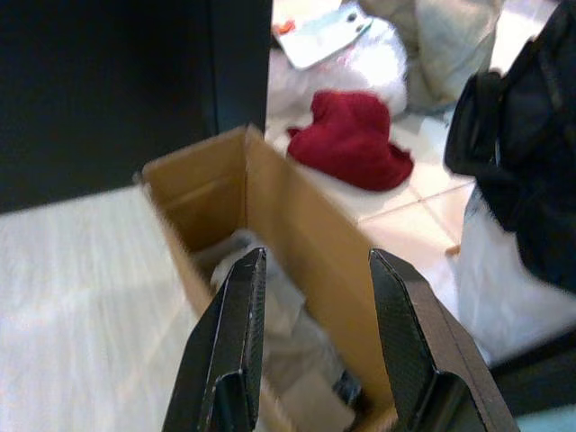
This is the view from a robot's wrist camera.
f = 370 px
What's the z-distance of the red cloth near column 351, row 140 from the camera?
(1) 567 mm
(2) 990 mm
(2)
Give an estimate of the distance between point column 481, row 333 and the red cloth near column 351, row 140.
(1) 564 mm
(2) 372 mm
(1)
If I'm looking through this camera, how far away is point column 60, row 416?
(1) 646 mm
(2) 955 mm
(1)
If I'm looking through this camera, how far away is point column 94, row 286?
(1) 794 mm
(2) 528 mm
(1)
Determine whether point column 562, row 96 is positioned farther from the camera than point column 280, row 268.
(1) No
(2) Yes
(1)
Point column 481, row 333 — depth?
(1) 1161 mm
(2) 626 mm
(2)
